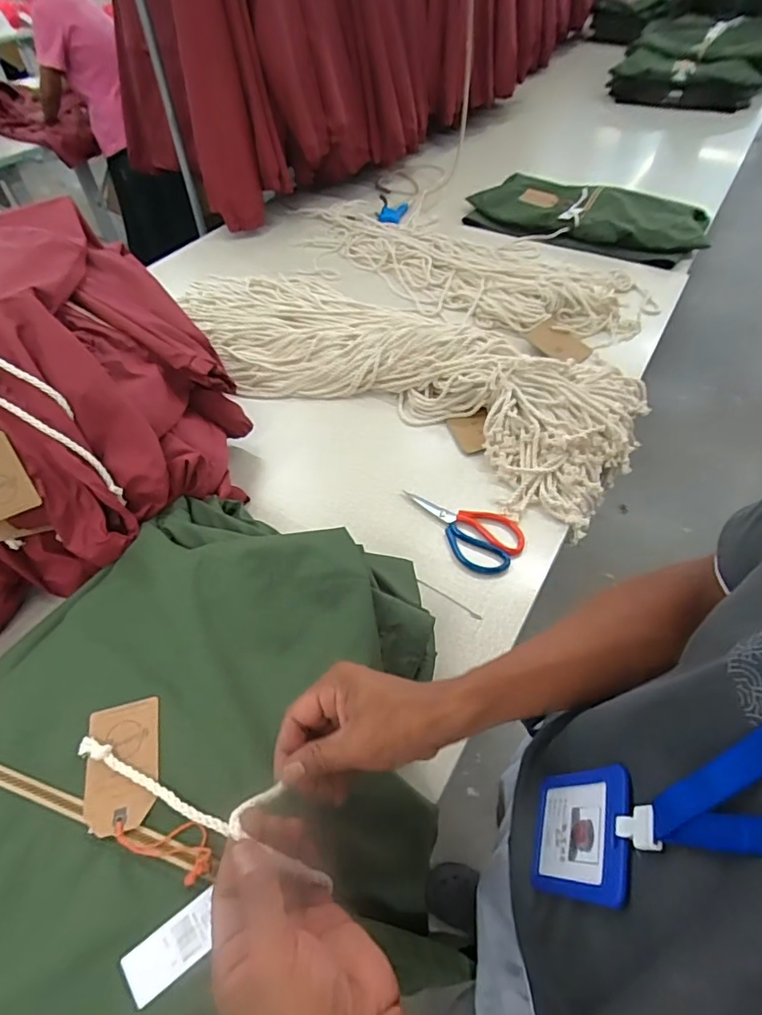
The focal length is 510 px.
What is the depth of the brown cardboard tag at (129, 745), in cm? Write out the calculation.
Edge pixels: (117, 705), (112, 836)
Physical size ≈ 10.9 cm
Size in pixels = √((117 - 112)² + (836 - 705)²) = 131 px
Depth = focal length × physical size / size in pixels = 510 × 10.9 / 131 = 42.4 cm
